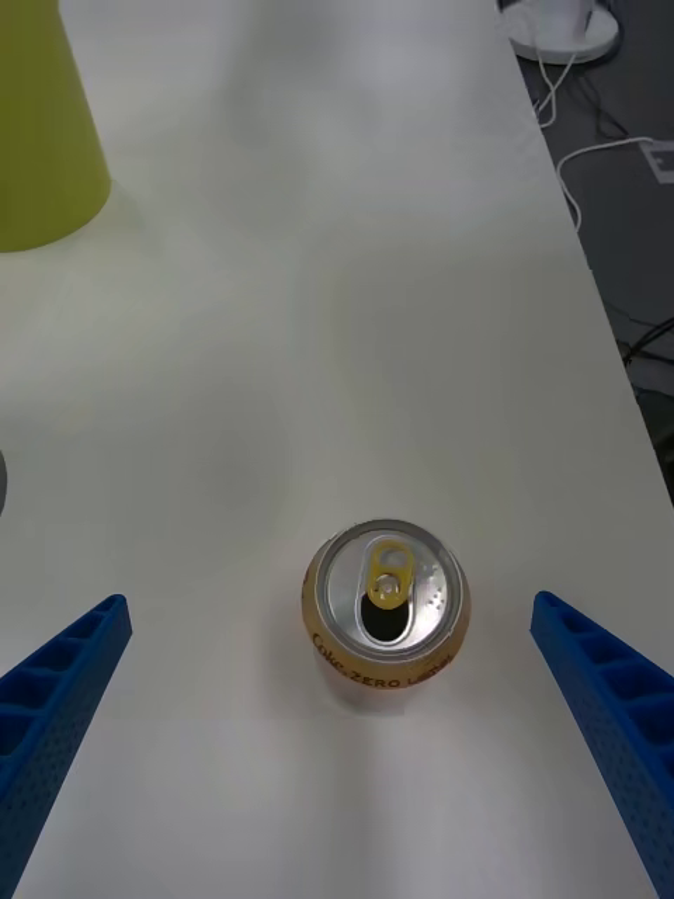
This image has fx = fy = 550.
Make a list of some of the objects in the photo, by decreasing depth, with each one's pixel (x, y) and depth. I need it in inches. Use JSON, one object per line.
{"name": "white round base", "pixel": [534, 33], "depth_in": 87.1}
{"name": "black cable", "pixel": [580, 87], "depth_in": 83.4}
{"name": "white cable", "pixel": [551, 96], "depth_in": 81.3}
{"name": "white cable", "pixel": [577, 218], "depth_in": 68.1}
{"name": "yellow-green cylindrical container", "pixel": [55, 176], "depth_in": 18.3}
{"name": "gold soda can", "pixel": [385, 603], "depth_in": 8.0}

